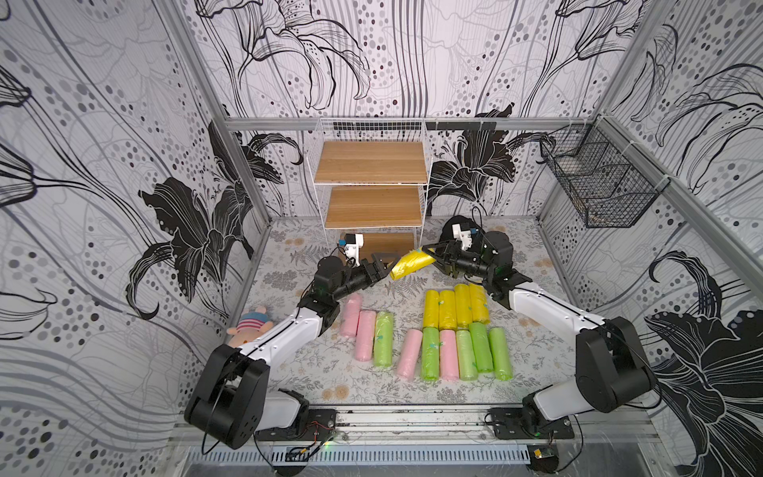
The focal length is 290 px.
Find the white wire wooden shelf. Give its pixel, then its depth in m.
(369, 176), 0.758 m
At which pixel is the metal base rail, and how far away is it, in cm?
(447, 436), 74.3 cm
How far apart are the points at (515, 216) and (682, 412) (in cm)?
80.4
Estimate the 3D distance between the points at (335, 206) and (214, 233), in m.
0.39
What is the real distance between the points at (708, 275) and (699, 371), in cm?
21.0
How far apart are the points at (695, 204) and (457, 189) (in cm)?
68.3
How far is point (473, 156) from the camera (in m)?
1.07
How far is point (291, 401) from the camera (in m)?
0.64
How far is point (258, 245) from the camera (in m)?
1.21
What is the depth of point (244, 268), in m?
1.12
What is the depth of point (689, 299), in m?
0.66
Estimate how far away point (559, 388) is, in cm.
56.9
